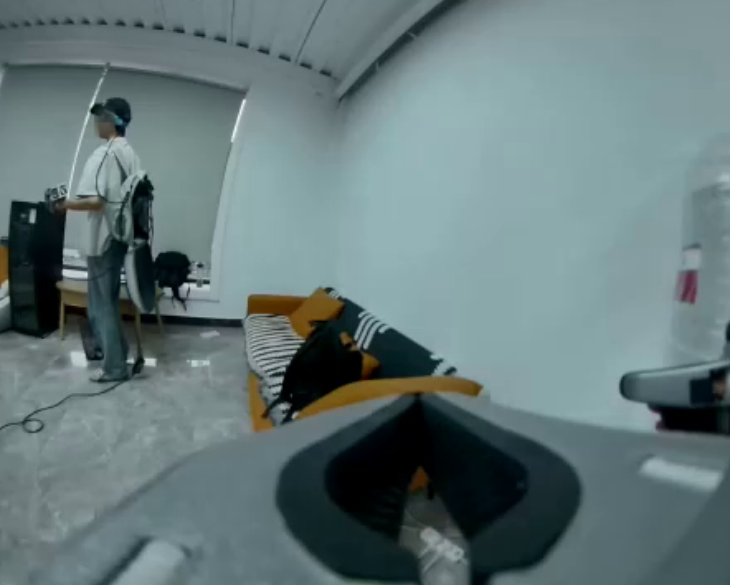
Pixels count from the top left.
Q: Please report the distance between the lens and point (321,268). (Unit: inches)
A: approximately 99.9 in
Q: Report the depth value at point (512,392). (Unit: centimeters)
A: approximately 71.0 cm
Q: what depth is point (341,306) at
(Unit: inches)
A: approximately 70.1 in
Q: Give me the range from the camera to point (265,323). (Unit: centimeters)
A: approximately 189.9 cm
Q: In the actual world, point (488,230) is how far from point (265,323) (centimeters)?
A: approximately 168.4 cm
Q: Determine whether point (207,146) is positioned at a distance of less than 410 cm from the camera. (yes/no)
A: yes
